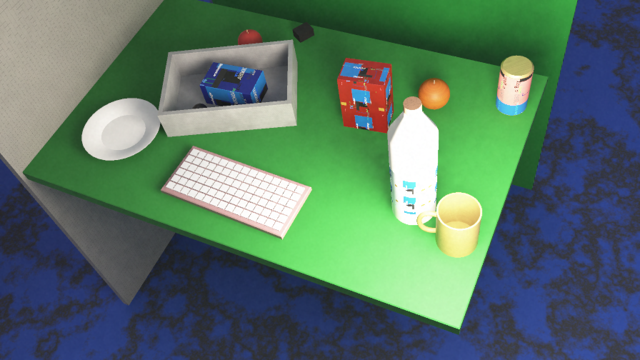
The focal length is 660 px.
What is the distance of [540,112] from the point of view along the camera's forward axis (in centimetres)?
185.4

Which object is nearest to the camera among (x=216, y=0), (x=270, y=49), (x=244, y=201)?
(x=244, y=201)

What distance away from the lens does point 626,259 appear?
1.967 metres

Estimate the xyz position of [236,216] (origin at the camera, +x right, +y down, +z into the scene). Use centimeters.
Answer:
(-17.1, 7.4, 135.9)

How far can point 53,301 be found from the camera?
212.4 centimetres

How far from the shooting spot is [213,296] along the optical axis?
2064 mm

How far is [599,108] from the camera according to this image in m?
2.302

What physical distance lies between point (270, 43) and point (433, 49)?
51.5 centimetres

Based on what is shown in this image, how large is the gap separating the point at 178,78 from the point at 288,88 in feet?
1.024

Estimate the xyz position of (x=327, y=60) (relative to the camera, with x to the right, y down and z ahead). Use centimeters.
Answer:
(1.8, -29.0, 160.7)

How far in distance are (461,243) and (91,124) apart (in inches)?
35.48

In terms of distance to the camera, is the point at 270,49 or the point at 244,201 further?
the point at 270,49

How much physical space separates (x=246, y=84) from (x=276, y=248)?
405 millimetres

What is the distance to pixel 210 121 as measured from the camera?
1.483 meters

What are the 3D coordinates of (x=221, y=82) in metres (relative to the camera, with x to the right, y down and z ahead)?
(-0.224, -0.223, 1.515)

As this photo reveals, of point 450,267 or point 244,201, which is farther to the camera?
point 244,201

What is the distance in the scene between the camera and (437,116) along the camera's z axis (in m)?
1.464

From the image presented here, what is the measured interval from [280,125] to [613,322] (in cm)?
111.6

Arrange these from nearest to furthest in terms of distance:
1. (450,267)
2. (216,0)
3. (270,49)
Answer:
(450,267)
(270,49)
(216,0)

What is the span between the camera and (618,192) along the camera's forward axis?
6.892ft

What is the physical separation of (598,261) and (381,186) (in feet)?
3.119

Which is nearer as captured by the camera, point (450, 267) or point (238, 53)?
point (450, 267)

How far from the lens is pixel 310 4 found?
1.901 metres
